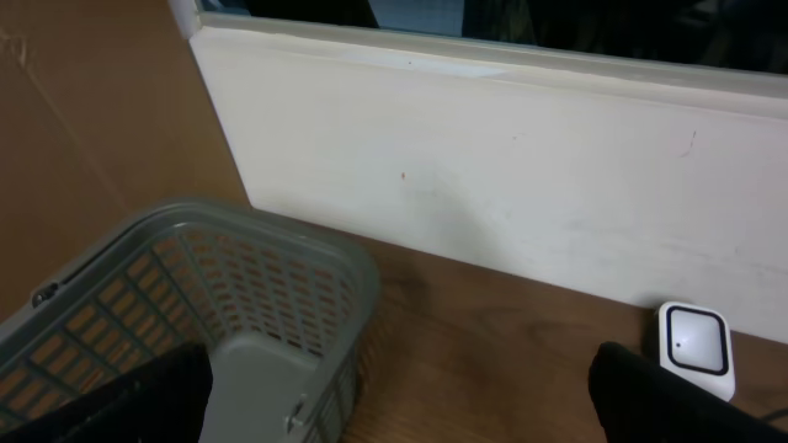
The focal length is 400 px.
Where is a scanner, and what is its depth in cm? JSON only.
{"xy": [696, 345], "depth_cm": 53.7}
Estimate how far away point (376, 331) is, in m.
0.652
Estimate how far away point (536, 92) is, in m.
0.492
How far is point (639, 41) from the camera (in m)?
0.457
